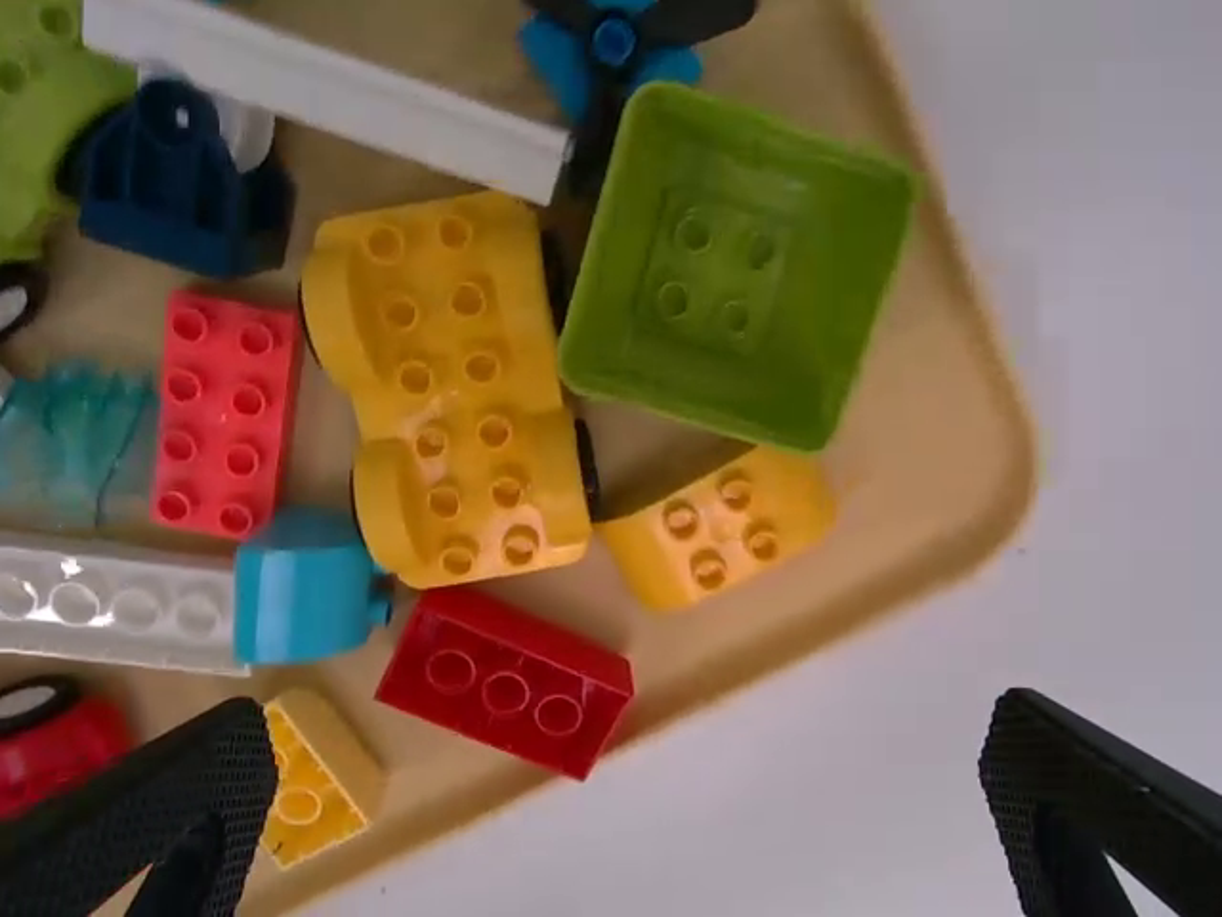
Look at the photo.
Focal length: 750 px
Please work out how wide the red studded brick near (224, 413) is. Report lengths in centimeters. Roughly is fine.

Approx. 3 cm

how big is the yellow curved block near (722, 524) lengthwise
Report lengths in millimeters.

Approx. 61 mm

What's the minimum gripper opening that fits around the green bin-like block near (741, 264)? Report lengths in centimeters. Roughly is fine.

Approx. 7 cm

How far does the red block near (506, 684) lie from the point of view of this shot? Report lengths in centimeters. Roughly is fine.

Approx. 21 cm

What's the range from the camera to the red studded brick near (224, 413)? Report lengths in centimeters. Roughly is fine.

Approx. 19 cm

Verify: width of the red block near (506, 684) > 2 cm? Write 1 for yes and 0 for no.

1

